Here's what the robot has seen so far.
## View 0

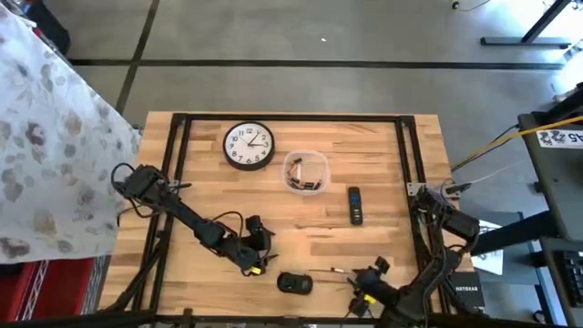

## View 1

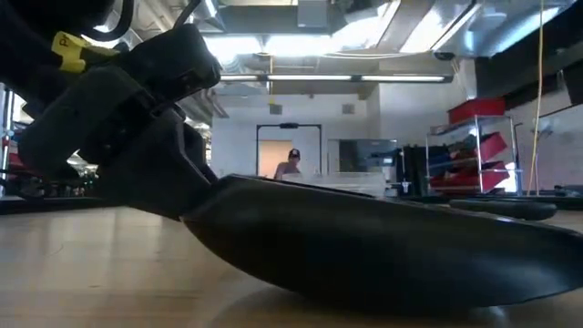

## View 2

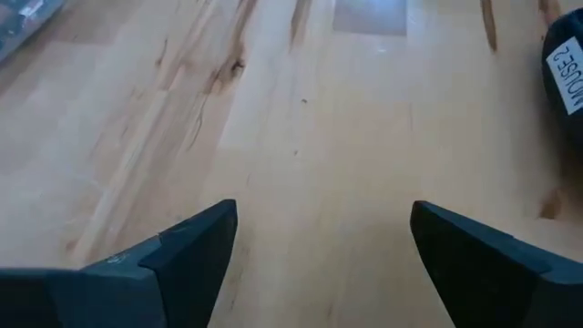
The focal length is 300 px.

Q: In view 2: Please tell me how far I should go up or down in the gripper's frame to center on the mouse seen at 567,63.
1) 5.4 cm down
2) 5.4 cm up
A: 2) 5.4 cm up
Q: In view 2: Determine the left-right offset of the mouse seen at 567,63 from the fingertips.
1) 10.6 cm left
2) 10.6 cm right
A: 2) 10.6 cm right
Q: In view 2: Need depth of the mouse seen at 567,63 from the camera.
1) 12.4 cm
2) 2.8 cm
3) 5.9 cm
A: 1) 12.4 cm
